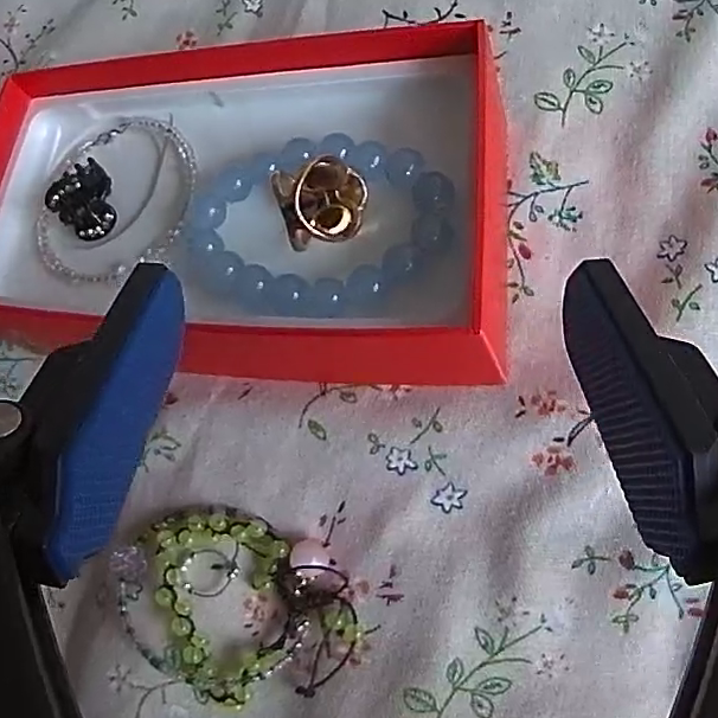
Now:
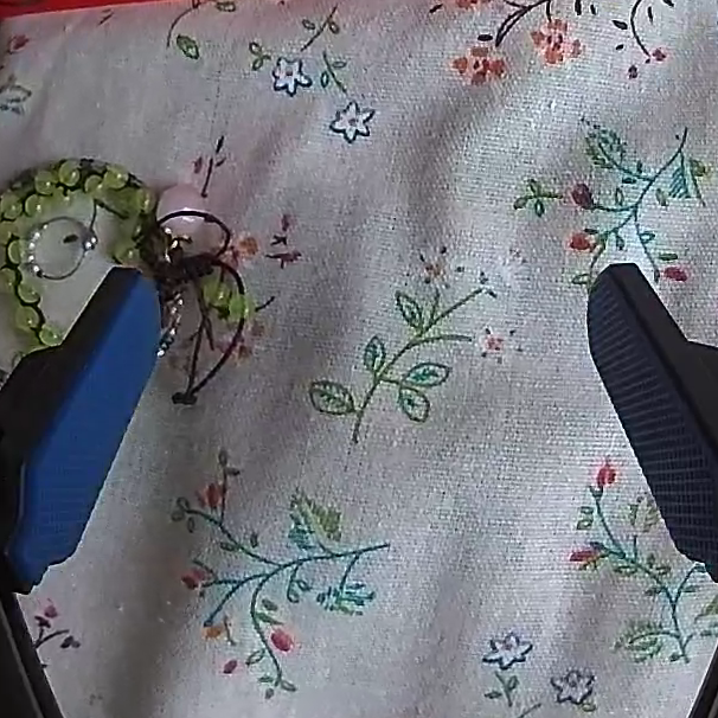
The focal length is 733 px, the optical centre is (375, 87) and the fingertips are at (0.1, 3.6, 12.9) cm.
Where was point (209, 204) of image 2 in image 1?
[331, 553]
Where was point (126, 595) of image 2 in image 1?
out of view
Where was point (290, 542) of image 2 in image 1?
out of view
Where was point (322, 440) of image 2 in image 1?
out of view
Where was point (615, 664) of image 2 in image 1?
out of view
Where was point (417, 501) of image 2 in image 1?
out of view
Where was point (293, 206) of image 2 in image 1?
[399, 560]
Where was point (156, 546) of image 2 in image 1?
out of view
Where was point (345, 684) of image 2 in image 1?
out of view
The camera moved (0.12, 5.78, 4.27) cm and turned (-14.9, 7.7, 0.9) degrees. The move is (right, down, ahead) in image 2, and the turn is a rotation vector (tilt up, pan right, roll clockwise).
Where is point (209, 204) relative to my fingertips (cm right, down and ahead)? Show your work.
In image 1: (331, 553)
Lens distortion: too large to triangulate
Depth: about 16.3 cm
Right of the camera = (x - centre x) * depth / focal length = (209 - 375) * 16.3 / 733 = -3.7 cm
Down from the camera = (y - centre y) * depth / focal length = (204 - 87) * 16.3 / 733 = 2.6 cm
From the fingertips = (right, down, depth) - fingertips = (-3.7, 2.6, 16.3) - (0.1, 3.6, 12.9) = (-3.8, -1.0, 3.4) cm
Is that point where the fingertips would close? no
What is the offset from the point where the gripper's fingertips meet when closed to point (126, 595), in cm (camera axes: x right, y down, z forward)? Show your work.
In image 1: out of view, so can't triangulate
Depth: about 12.5 cm
Right of the camera: about -5.4 cm
Down from the camera: about 11.1 cm
From the fingertips = (right, down, depth) - fingertips = (-5.4, 11.1, 12.5) - (0.1, 3.6, 12.9) = (-5.5, 7.5, -0.4) cm
Is that point where the fingertips would close? no
